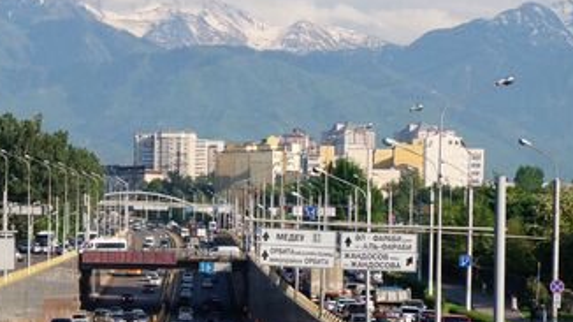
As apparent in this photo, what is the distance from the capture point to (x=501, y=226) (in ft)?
155

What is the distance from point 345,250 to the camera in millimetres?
76742

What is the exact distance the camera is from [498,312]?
153 ft

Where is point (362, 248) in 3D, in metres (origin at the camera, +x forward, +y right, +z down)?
(76.41, 3.46, 3.98)

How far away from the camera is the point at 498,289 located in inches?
1850

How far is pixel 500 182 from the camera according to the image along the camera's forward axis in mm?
47653

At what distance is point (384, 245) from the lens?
7646 cm

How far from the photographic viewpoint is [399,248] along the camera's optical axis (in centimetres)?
7686

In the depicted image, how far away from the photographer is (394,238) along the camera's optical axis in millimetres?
76991

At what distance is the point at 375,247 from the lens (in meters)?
76.3
